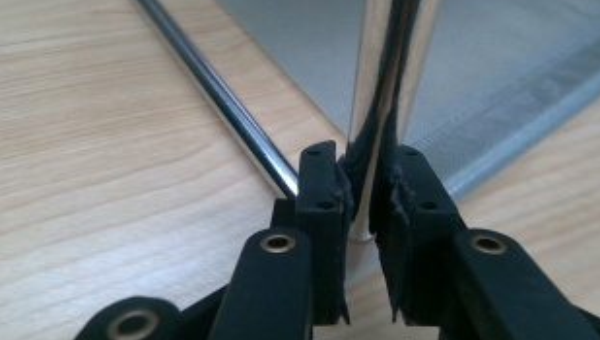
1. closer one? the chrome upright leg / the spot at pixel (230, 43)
Going with the chrome upright leg.
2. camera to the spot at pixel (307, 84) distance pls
0.170 meters.
